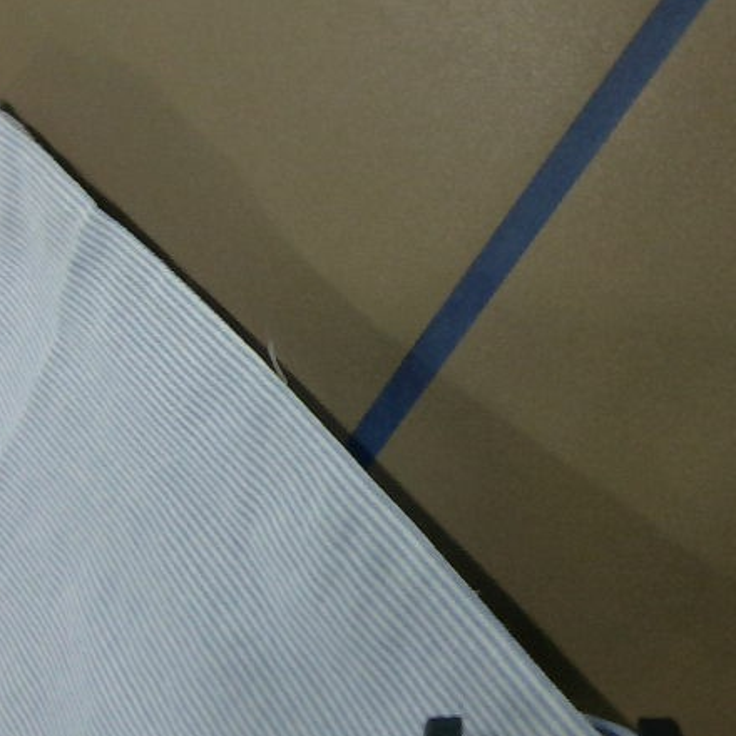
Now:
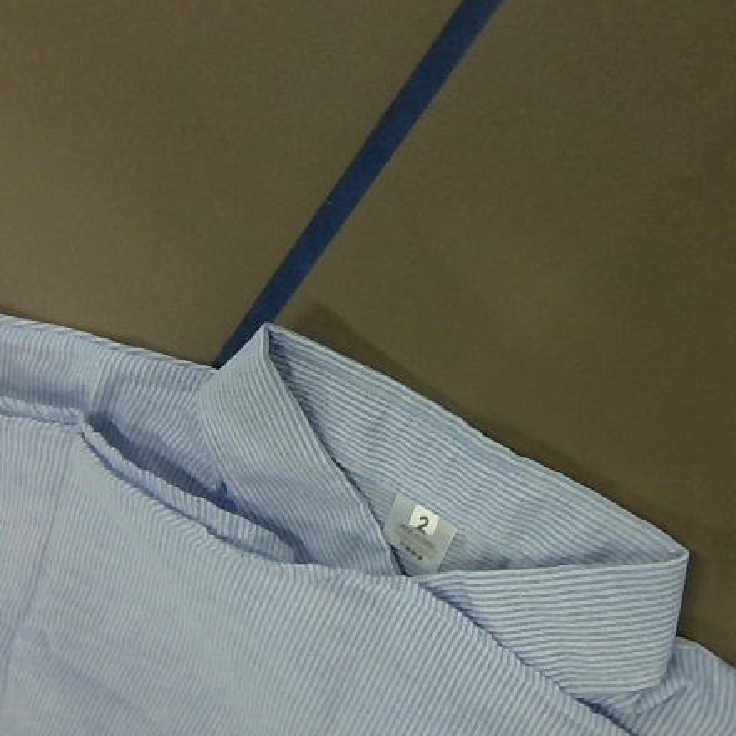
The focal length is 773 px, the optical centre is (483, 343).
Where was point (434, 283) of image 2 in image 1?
[553, 454]
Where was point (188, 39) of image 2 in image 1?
[271, 176]
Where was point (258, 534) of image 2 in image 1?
out of view
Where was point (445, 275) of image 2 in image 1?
[570, 441]
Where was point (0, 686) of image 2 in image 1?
out of view
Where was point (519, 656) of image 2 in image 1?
out of view
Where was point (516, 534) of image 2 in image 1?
out of view
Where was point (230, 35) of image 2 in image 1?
[317, 167]
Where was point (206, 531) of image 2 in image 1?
out of view
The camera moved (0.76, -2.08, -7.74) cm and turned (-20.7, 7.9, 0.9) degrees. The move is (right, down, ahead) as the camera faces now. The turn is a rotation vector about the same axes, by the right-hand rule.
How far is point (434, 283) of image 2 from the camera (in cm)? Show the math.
In image 1: (553, 454)
Lens distortion: small
With the camera's turn undone = (553, 454) rotated by (20.7, -7.9, -0.9) degrees = (445, 171)
Disparity in y = 171 - 283 = -112 px
Pixels from centre = 171 - 343 = -172 px
Depth = (focal length · move down - pixels from centre · move ahead) / disparity = (773 · (-2.08) - (-172) · (-7.74)) / (-112) = (-1607.84 - 1331.28) / (-112) = -2939.12 / (-112) = 26.2 cm
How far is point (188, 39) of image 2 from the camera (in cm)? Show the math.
In image 1: (271, 176)
Lens distortion: small
With the camera's turn undone = (271, 176) rotated by (20.7, -7.9, -0.9) degrees = (96, -172)
Disparity in y = -172 - 39 = -211 px
Pixels from centre = -172 - 343 = -515 px
Depth = (focal length · move down - pixels from centre · move ahead) / disparity = (773 · (-2.08) - (-515) · (-7.74)) / (-211) = (-1607.84 - 3986.1) / (-211) = -5593.94 / (-211) = 26.5 cm
